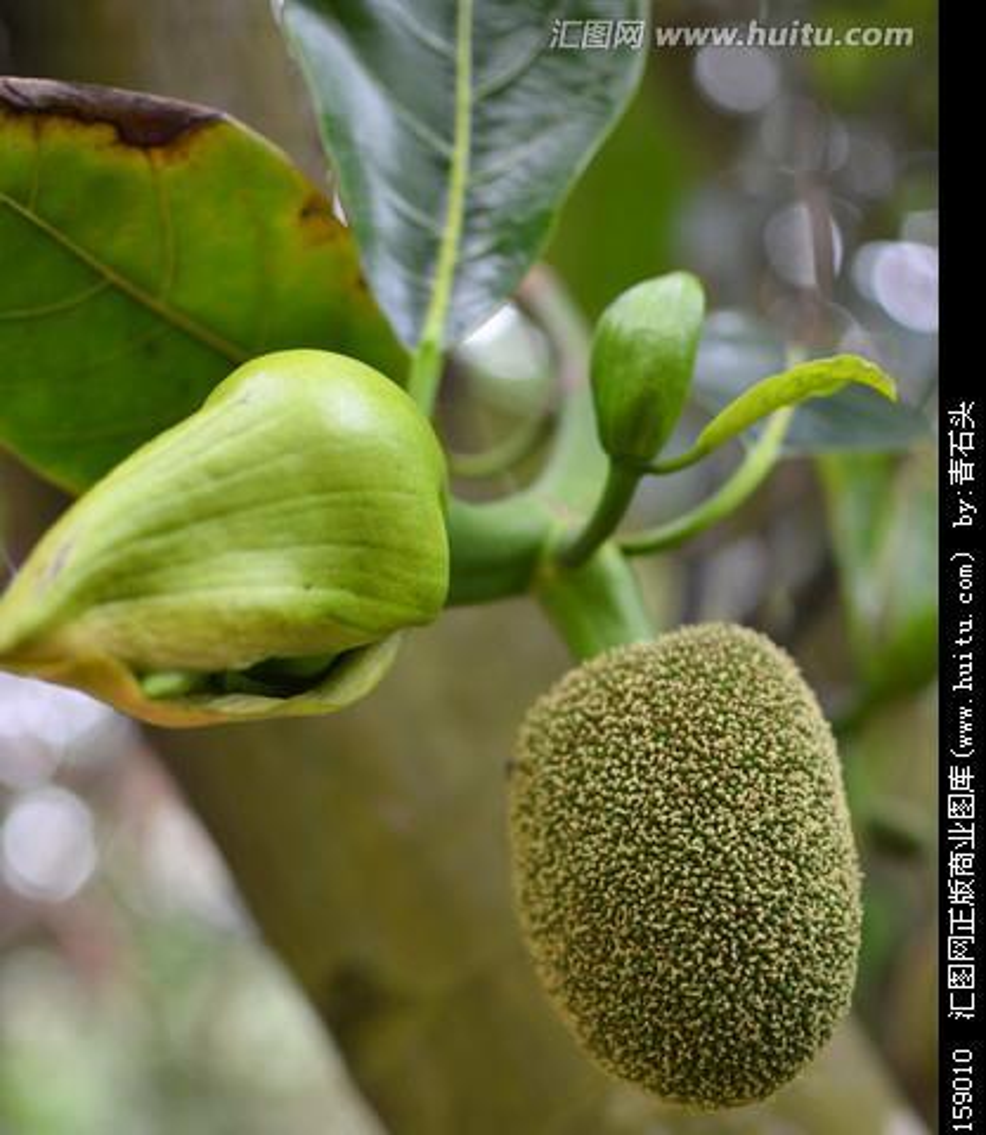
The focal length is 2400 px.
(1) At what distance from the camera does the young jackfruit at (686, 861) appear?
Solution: 16 inches
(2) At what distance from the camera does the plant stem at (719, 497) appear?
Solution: 19 inches
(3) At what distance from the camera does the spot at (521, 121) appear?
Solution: 19 inches
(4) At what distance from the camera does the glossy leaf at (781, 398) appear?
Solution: 16 inches
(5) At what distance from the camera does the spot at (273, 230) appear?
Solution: 18 inches
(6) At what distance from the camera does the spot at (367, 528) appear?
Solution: 15 inches
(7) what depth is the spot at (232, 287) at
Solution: 18 inches
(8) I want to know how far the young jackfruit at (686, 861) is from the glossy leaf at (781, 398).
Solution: 3 inches
